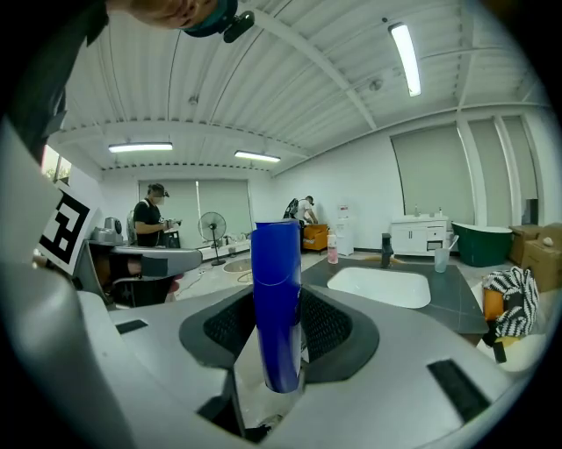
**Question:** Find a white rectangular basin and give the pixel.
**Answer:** (385, 287)

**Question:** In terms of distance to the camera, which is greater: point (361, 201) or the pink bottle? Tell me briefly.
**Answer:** Looks like point (361, 201).

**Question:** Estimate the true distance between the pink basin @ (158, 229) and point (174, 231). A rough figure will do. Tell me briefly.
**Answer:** I can't spot any pink basin.

